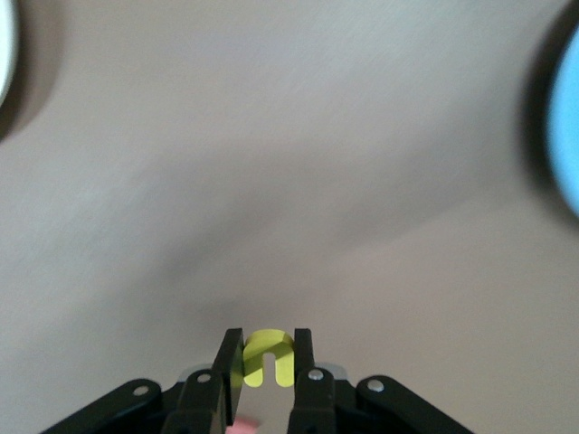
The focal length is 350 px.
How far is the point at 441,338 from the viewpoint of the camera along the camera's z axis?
0.921 ft

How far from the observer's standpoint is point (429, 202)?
24.8cm

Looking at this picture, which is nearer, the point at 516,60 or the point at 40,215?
the point at 516,60

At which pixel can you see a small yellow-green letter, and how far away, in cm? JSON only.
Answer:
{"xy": [268, 340], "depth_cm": 15.0}

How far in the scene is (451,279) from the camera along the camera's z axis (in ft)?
0.87

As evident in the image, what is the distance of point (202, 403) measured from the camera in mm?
100

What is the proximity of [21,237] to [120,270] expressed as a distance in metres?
0.07

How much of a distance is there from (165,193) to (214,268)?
66 mm

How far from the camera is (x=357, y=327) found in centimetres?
27.7

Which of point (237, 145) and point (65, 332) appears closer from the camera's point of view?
point (237, 145)

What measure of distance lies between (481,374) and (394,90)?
0.24 meters

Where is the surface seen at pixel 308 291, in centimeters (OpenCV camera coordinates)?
(1.3, 5.6, 26.8)

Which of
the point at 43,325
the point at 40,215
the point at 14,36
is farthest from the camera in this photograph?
the point at 43,325

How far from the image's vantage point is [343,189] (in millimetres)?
245

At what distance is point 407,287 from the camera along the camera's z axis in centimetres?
26.7

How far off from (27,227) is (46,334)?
0.298 ft

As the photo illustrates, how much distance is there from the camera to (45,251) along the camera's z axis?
0.26 metres

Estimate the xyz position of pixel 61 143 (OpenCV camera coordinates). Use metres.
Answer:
(-0.156, -0.051, 0.235)
